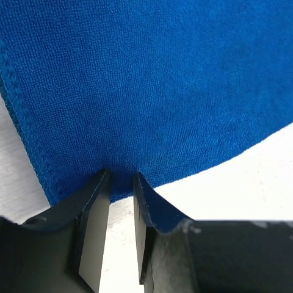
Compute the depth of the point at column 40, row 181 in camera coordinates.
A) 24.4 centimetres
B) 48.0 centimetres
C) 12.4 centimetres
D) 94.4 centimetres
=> C
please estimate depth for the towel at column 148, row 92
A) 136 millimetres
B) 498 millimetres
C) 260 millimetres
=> A
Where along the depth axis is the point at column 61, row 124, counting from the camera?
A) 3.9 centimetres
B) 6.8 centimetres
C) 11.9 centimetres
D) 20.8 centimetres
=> C
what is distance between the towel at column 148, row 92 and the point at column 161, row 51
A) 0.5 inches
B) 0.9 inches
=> B
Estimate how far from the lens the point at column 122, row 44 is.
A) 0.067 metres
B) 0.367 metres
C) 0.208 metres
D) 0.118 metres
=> D
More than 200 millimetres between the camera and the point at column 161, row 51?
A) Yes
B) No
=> B
